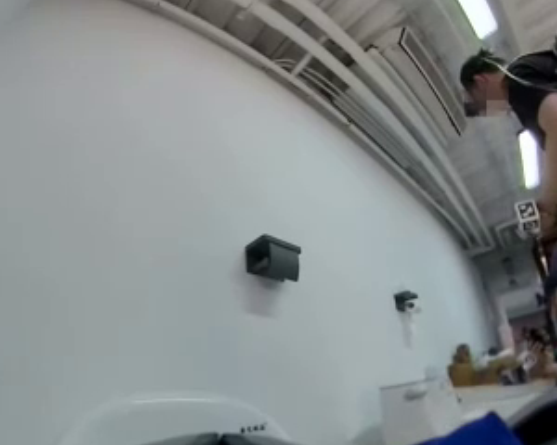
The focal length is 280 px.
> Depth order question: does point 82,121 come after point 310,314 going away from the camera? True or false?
False
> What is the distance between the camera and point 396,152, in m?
Around 2.827 m
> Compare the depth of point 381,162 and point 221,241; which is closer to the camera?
Point 221,241
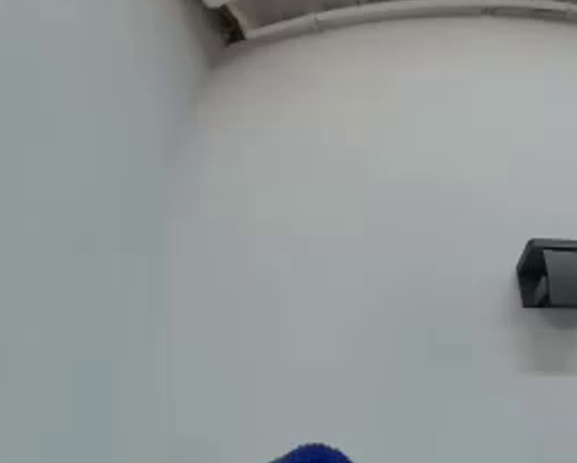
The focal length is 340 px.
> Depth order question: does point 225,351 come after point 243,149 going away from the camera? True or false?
False
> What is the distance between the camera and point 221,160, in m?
Around 1.194 m
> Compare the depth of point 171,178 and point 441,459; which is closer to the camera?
Point 441,459
